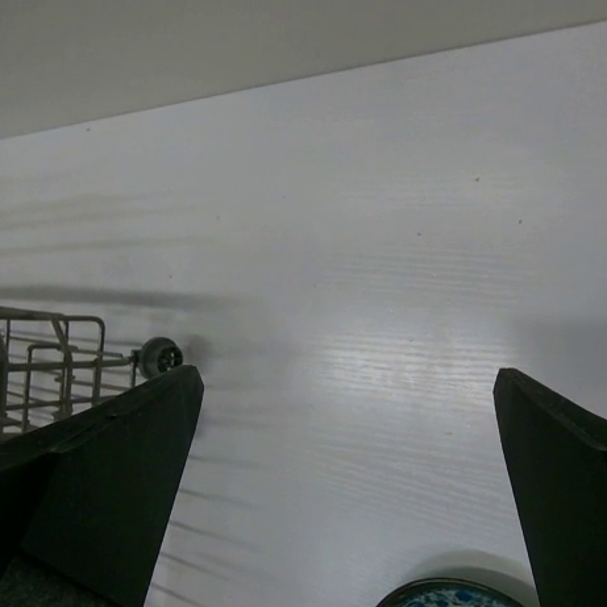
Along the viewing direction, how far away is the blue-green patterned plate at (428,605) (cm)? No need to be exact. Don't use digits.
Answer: Thirty-two centimetres.
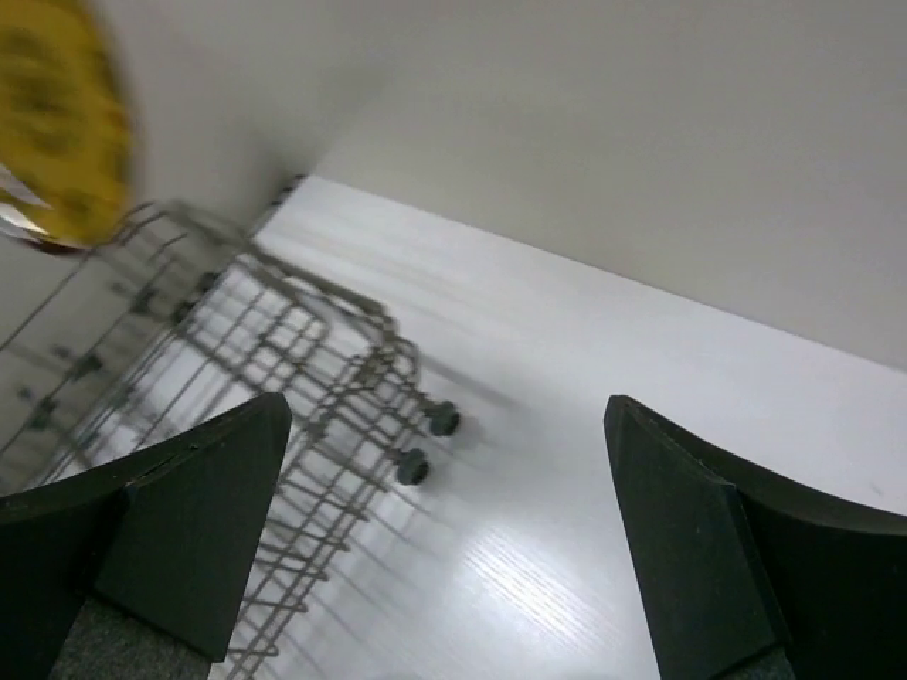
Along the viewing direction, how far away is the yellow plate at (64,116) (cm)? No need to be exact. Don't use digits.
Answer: Twenty-five centimetres.
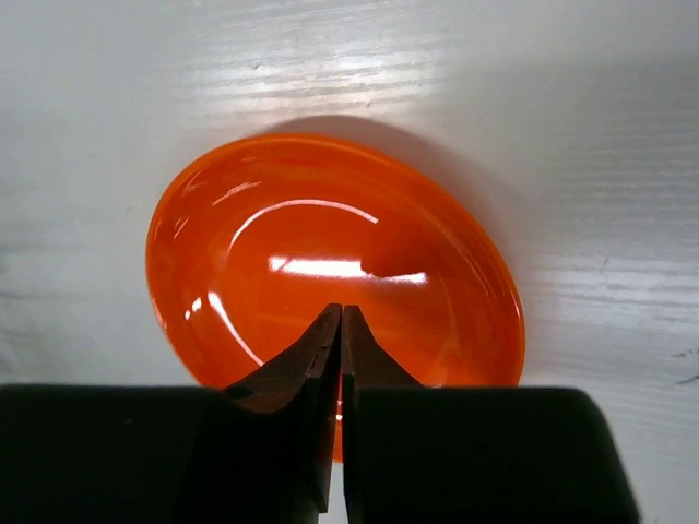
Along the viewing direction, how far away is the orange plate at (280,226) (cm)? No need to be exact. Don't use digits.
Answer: Sixteen centimetres.
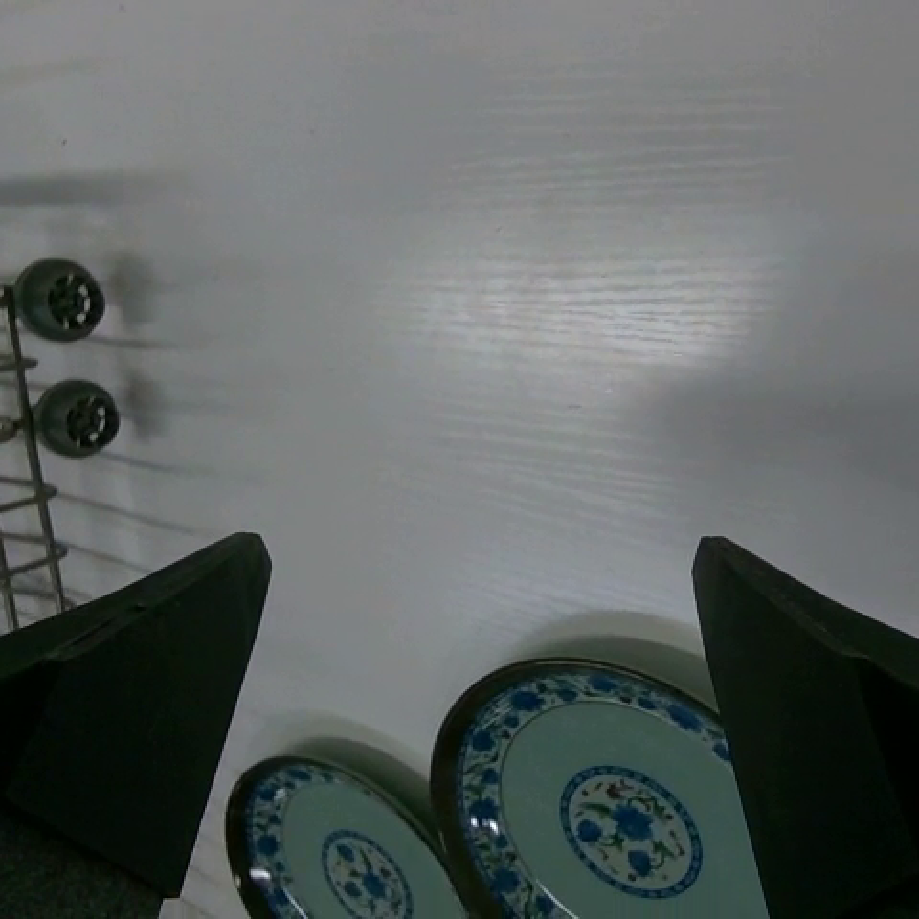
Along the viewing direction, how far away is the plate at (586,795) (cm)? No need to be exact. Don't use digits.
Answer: Twenty-eight centimetres.
